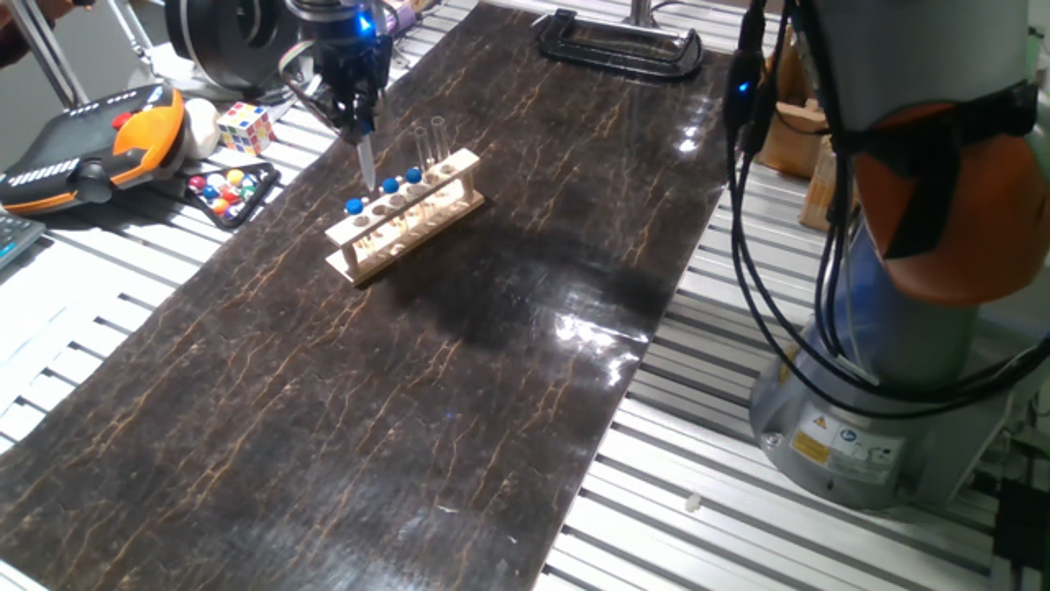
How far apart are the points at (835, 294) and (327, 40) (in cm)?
54.4
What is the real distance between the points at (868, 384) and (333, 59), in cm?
59.6
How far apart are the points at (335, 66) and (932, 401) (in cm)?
65.2
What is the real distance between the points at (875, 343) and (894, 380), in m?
0.034
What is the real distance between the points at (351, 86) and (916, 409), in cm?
63.6
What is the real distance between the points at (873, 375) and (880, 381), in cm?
0.7
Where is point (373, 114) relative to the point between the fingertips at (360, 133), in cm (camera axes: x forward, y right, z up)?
-1.4, 1.8, 2.0
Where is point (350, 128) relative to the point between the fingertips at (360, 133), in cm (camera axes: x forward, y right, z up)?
-3.3, -0.4, -0.1
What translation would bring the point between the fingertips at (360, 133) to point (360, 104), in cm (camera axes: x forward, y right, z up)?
-1.5, 0.3, 3.1
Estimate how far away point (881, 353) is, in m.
0.652
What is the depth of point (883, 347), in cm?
65.2
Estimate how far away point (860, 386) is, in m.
0.663
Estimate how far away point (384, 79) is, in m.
0.864
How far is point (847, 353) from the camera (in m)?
0.667
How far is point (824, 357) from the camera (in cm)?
68.6
